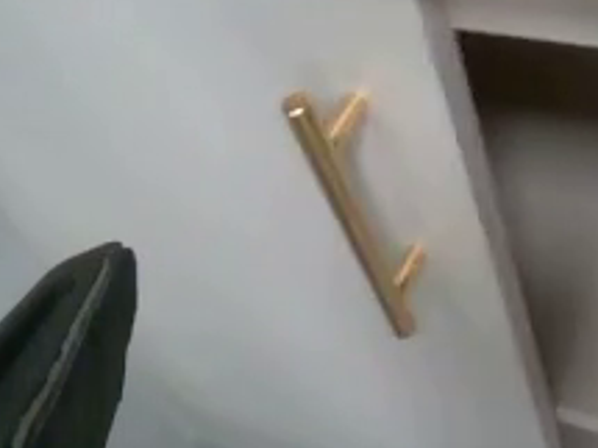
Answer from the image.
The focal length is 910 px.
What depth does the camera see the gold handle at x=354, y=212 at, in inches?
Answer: 13.7 in
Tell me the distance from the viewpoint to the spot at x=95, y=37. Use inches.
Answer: 14.8 in
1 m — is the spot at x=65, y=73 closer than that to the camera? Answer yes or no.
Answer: yes
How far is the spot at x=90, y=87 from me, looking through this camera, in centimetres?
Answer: 41.4 cm
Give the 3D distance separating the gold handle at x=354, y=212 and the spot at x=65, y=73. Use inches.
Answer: 6.0 in
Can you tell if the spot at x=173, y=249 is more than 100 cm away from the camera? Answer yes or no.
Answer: no
